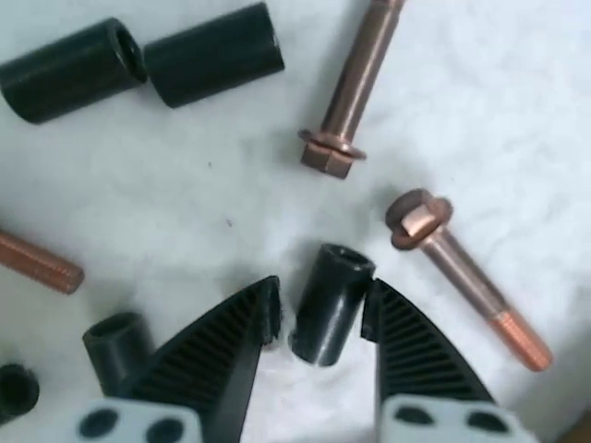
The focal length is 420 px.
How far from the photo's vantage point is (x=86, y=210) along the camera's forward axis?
0.129m

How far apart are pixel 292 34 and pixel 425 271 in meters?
0.080

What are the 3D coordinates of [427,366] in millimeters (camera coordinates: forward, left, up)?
(90, -26, -31)

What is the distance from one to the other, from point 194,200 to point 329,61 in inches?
2.22

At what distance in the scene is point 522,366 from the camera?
0.451ft

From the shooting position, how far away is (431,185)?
0.402ft

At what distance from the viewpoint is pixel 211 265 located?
0.132 meters

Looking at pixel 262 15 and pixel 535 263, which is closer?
pixel 262 15

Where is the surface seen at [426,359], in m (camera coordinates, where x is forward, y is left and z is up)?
(0.092, -0.027, -0.030)

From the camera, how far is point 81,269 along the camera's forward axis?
0.132 metres

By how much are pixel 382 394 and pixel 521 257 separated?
7.2cm

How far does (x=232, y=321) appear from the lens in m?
0.107

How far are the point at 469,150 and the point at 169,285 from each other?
0.100m

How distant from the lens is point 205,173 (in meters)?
0.124

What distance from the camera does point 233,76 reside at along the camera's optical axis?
0.107 m

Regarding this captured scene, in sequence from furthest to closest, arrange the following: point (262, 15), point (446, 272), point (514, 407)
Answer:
point (514, 407) → point (446, 272) → point (262, 15)

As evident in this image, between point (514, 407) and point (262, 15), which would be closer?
point (262, 15)

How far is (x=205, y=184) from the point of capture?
12.5 centimetres

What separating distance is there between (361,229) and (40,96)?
9.4cm

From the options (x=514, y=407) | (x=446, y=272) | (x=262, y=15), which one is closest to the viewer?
(x=262, y=15)

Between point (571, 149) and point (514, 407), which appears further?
point (514, 407)

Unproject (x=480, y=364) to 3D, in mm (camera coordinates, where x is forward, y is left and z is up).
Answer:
(138, -58, -47)
